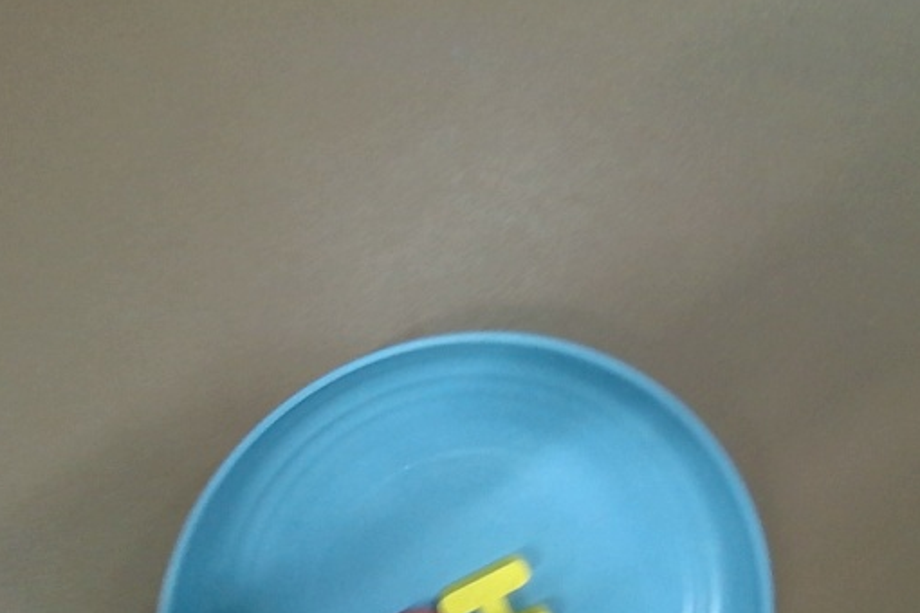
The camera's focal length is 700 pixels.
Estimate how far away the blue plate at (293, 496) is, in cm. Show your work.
Actual span ≈ 19.2 cm
Edges: (166, 576), (771, 576)
Span in the image = 771 - 166 = 605 px
Distance from the camera = focal length × actual span / span in the image = 700 × 19.2 / 605 = 22.2 cm
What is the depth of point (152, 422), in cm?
22.5
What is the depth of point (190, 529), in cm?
20.4
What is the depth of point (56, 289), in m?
0.219
